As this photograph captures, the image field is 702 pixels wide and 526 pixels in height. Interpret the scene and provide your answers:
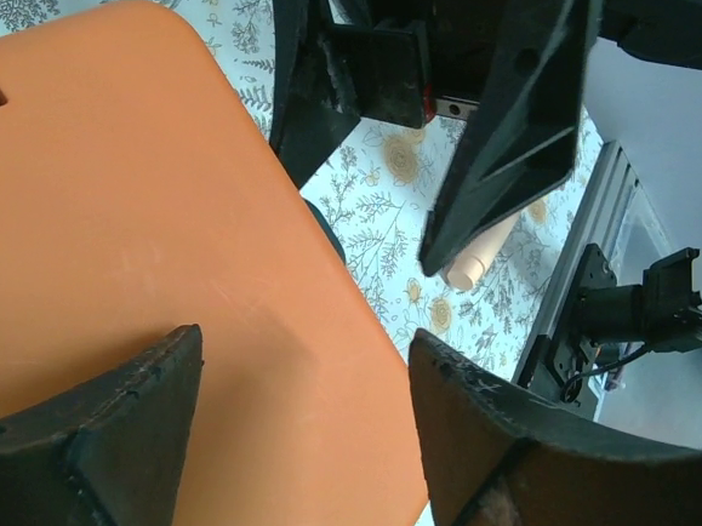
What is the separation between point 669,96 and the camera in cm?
72.5

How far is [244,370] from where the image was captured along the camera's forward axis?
0.519 ft

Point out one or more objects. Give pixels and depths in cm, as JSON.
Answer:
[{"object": "orange lid", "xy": [95, 244], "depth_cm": 13.5}]

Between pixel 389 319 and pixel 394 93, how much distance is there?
214mm

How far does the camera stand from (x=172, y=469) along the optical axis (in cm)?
11.6

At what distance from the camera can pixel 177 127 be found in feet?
0.52

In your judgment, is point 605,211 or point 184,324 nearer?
point 184,324

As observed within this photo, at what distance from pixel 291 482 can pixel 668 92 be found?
0.77 metres

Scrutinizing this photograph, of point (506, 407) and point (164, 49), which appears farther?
point (164, 49)

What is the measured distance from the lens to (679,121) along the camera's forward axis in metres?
0.74

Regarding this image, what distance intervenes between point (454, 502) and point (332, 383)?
83 mm

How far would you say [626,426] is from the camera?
26.10 inches

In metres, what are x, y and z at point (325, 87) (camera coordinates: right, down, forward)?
(-0.013, -0.082, 0.247)

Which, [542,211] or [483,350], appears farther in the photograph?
[542,211]

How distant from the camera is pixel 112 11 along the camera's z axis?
0.15 metres

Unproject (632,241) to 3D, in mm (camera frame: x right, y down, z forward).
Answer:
(396, -29, 770)

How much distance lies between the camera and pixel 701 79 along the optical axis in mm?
695

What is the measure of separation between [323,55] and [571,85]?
0.350 feet
